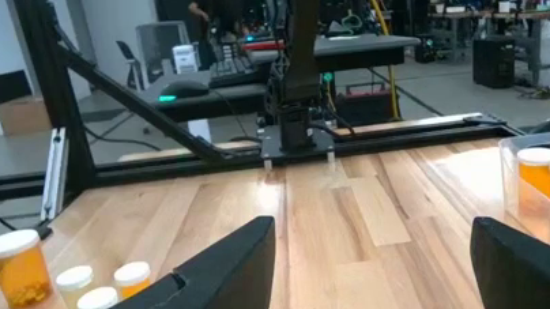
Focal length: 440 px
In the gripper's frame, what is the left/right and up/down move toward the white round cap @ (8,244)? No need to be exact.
You'd move 32 cm left and 17 cm down.
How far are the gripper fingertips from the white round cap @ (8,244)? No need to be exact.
It measures 45 cm.
